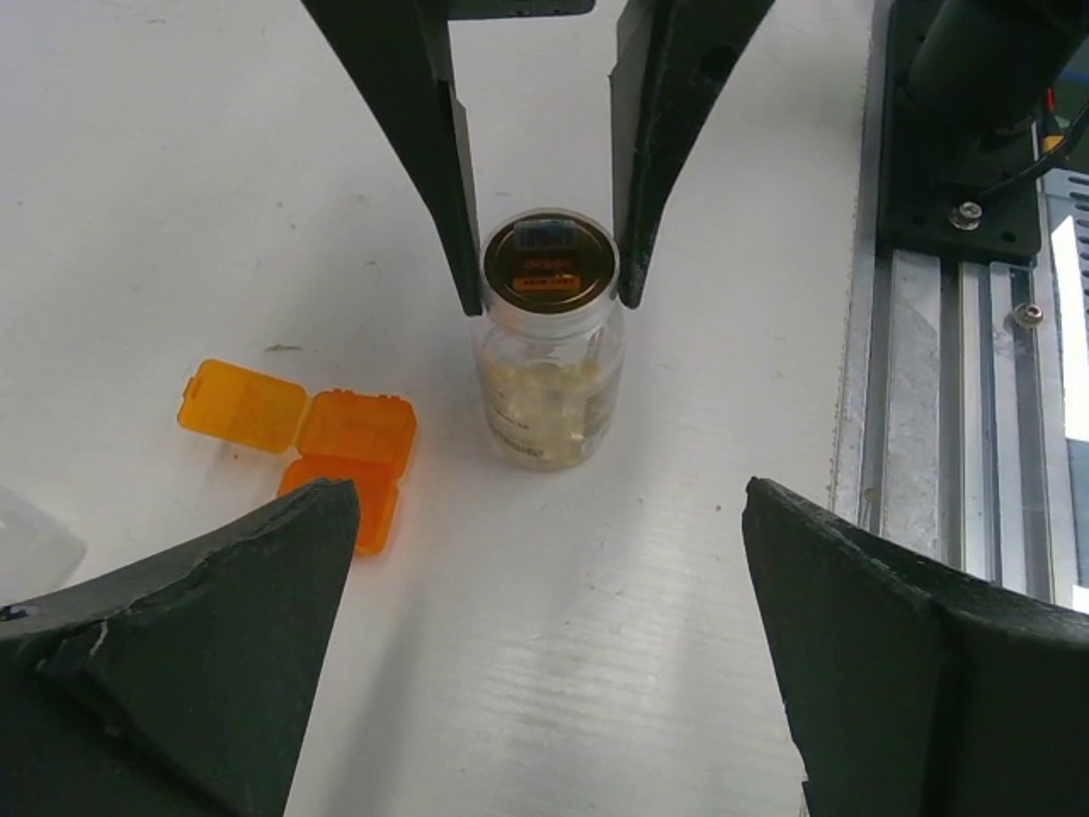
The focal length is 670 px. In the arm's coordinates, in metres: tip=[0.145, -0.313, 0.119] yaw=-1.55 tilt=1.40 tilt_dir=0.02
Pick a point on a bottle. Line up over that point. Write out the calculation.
Bottle: at (550, 331)
Going straight down, the gripper lands at: (553, 607)
Offset right in the image ≈ 0.000 m
Offset up in the image ≈ 0.053 m
Image right, in the arm's axes = (cos(yaw), sin(yaw)) = (cos(-1.55), sin(-1.55)) = (0.021, -1.000)
Image up, in the arm's axes = (-sin(yaw), cos(yaw)) = (1.000, 0.021)
Move = offset right × image right + offset up × image up = 0.000 × (0.021, -1.000) + 0.053 × (1.000, 0.021) = (0.053, 0.001) m
Target = tip + move = (0.145, -0.313) + (0.053, 0.001) = (0.198, -0.312) m
Distance to move = √(0.053² + 0.001²) = 0.053 m
Already lined up (within 0.02 m)? 0.053 ≥ 0.02, so no
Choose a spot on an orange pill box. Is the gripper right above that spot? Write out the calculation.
Orange pill box: at (358, 438)
Going straight down, the gripper lands at: (553, 607)
Offset right in the image ≈ -0.071 m
Offset up in the image ≈ 0.054 m
Image right, in the arm's axes = (cos(yaw), sin(yaw)) = (cos(-1.55), sin(-1.55)) = (0.021, -1.000)
Image up, in the arm's axes = (-sin(yaw), cos(yaw)) = (1.000, 0.021)
Move = offset right × image right + offset up × image up = -0.071 × (0.021, -1.000) + 0.054 × (1.000, 0.021) = (0.053, 0.072) m
Target = tip + move = (0.145, -0.313) + (0.053, 0.072) = (0.198, -0.241) m
Distance to move = √(0.053² + 0.072²) = 0.089 m
Lined up (within 0.02 m)? 0.089 ≥ 0.02, so no
